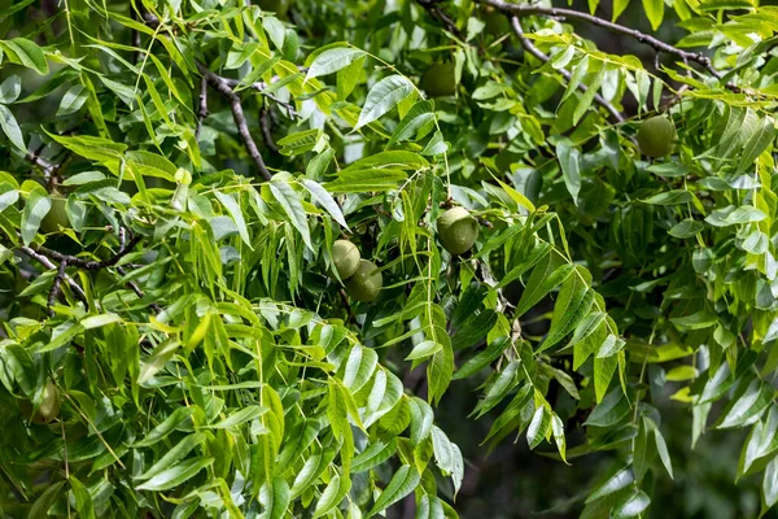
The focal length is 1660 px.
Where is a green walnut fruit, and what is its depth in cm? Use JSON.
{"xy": [458, 230], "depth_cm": 163.8}
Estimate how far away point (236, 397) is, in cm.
150.2
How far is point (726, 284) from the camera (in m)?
1.853
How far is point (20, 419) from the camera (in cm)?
157.4
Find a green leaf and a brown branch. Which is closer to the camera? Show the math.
Green leaf: pixel (366, 181), depth ≈ 158.4 cm
Brown branch: pixel (236, 117), depth ≈ 194.2 cm
Compare the depths: 158.4 < 194.2
Answer: green leaf
